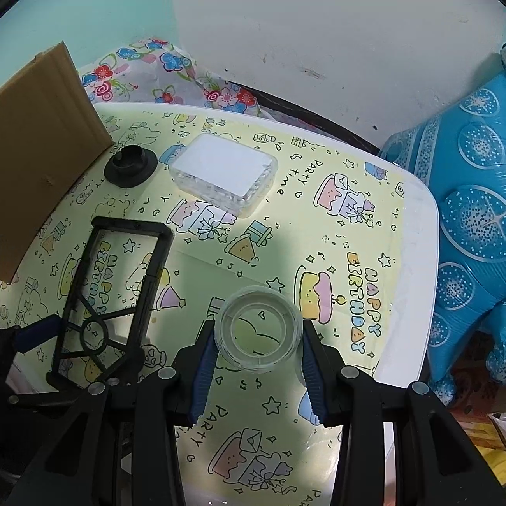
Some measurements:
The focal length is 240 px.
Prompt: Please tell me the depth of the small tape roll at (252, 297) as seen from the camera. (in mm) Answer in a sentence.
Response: The depth of the small tape roll at (252, 297) is 121mm.

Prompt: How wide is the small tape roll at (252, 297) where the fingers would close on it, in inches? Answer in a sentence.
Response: The real-world width of the small tape roll at (252, 297) is close to 1.7in.

